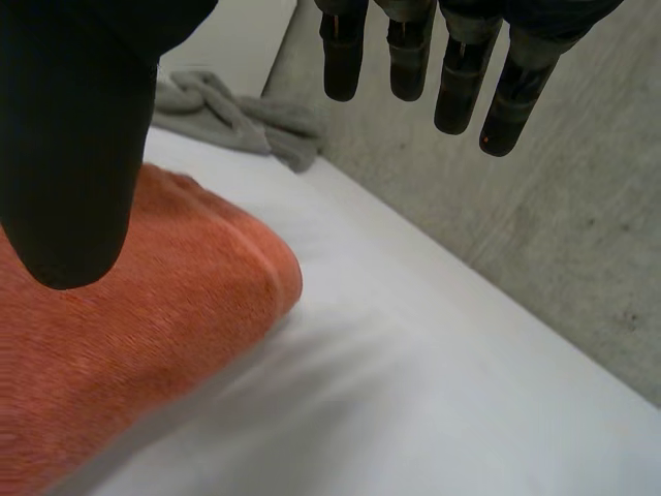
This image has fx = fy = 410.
Prompt: Which is nearest the camera out of the spot at pixel column 618, row 279 and the spot at pixel column 413, row 303?
Response: spot at pixel column 413, row 303

Prompt: Ranking the spot at pixel column 383, row 446 and the spot at pixel column 580, row 395 by distance from the camera, which comes out farther?
Response: spot at pixel column 580, row 395

Prompt: Please tell me the depth of the spot at pixel column 652, row 322 as seen from the camera. [centimetres] Roughly is fine.
Response: 51

Prompt: how about the spot at pixel column 197, row 109, is it farther than 73 cm from the camera
Response: no

Prompt: How far does the spot at pixel column 607, row 416 lie from the point of view of this shot? [centimetres] Roughly is fine.
Response: 42

